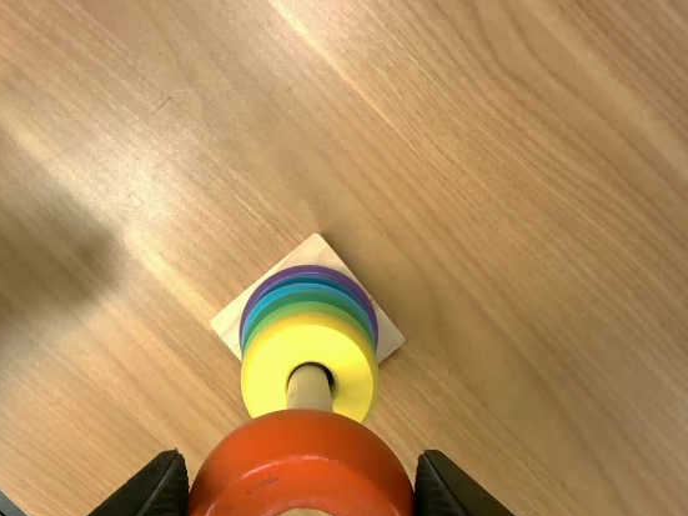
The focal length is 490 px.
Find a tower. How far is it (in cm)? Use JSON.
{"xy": [309, 305], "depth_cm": 18.6}
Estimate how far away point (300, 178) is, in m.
0.296
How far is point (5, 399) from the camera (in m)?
0.309
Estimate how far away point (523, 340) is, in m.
0.307
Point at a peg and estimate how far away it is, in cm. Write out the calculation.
Pixel: (309, 389)
Opposite edges: (287, 387), (330, 387)
Size in pixels = 330 - 287 = 43 px
True size ≈ 1.4 cm
Distance = focal length * true size / size in pixels = 490 * 1.4 / 43 = 16.0 cm
